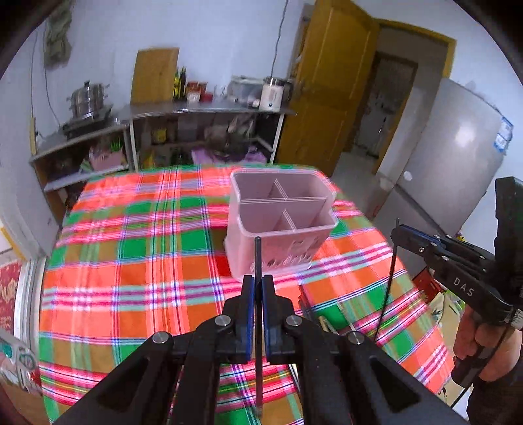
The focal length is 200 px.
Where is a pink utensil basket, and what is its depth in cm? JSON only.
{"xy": [286, 207], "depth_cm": 28.5}
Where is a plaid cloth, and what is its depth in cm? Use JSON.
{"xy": [137, 264], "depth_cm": 28.5}
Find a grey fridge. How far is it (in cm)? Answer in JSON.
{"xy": [429, 204], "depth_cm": 80.5}
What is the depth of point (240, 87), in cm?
120.4
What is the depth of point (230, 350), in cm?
6.8
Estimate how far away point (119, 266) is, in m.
0.274
